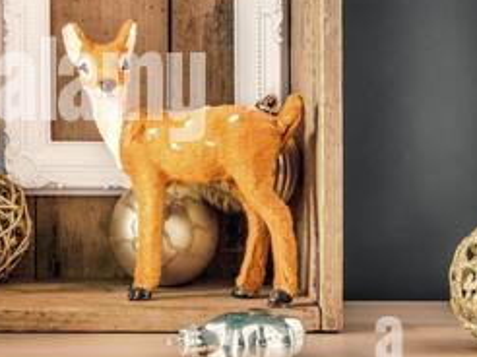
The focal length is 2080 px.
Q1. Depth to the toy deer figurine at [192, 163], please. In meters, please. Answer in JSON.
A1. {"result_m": 1.321}

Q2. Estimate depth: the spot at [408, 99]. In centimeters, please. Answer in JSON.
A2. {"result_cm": 143.1}

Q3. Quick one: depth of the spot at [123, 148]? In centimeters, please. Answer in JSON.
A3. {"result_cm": 133.4}

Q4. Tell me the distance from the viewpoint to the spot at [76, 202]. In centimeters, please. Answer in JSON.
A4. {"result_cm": 143.3}

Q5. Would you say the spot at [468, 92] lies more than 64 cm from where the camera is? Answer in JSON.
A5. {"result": true}

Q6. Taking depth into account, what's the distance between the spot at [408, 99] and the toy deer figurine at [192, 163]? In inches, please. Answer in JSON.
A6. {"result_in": 7.6}

